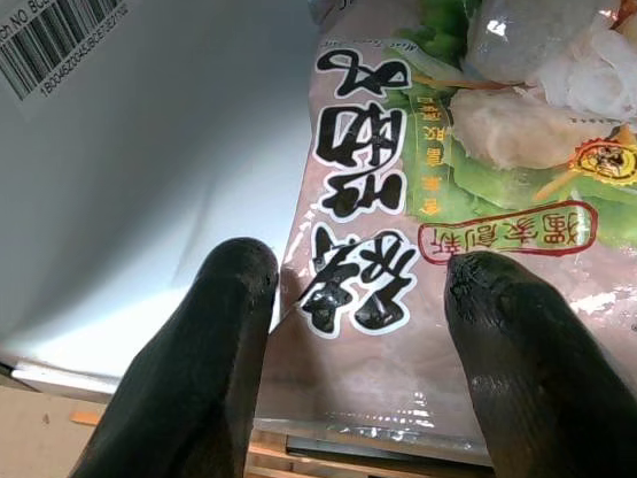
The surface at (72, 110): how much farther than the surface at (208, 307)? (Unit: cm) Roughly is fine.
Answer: 8 centimetres
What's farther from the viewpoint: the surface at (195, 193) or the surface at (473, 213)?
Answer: the surface at (195, 193)
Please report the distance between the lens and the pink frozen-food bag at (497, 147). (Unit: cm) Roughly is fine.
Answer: 11 centimetres
